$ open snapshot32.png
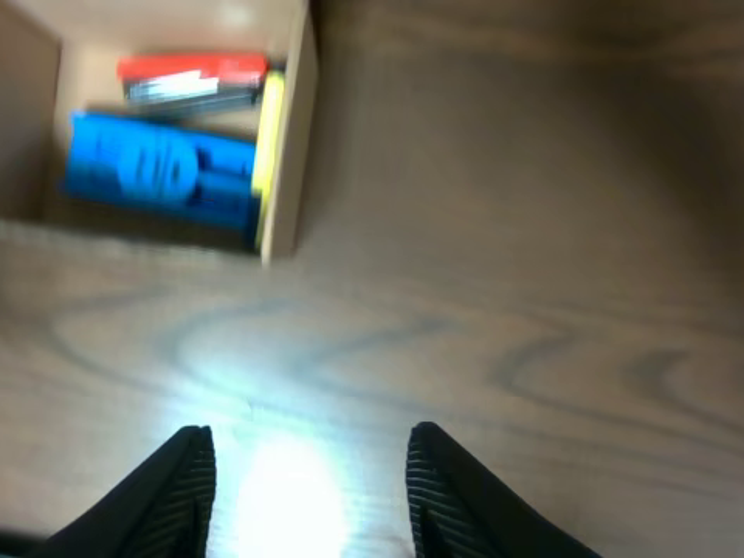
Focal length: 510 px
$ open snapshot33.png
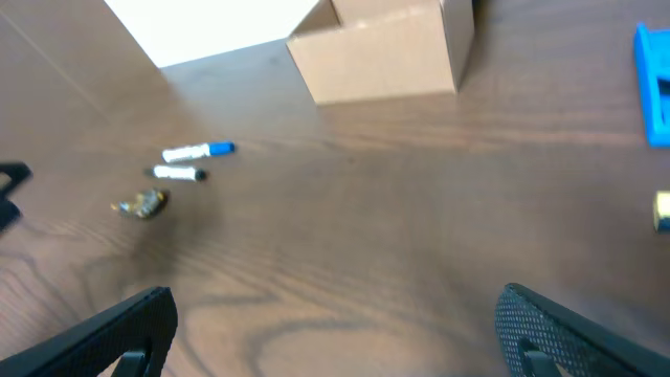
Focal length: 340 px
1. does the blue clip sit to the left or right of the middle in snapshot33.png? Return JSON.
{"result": "right"}
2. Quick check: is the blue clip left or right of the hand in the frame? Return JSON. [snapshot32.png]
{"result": "left"}
